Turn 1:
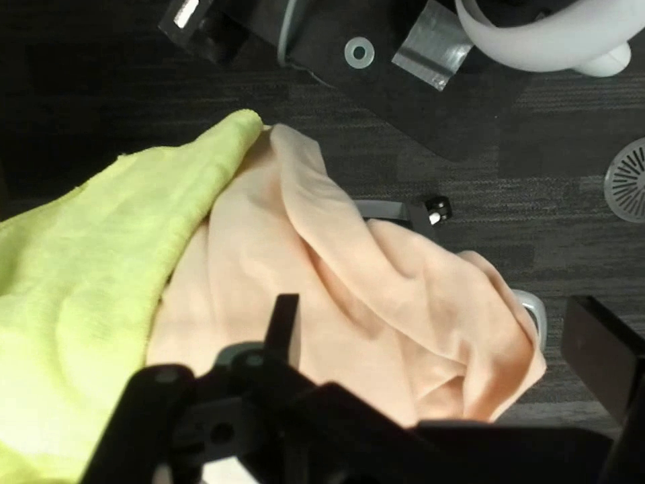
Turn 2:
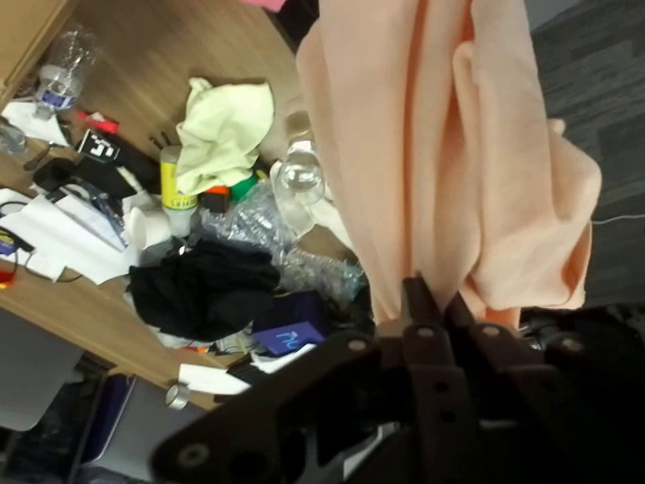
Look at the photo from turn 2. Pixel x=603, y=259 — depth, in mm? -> Approx. 2316 mm.
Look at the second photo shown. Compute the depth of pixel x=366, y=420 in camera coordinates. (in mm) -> Approx. 122 mm.
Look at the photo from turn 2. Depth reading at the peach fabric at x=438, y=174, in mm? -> Approx. 177 mm.
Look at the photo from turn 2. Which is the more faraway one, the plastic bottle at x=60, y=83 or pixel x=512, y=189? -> The plastic bottle at x=60, y=83.
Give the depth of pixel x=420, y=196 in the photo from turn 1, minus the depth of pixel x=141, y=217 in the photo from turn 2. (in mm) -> 373 mm.
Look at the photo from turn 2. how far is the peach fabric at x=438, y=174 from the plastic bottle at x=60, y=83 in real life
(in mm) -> Approx. 880 mm.
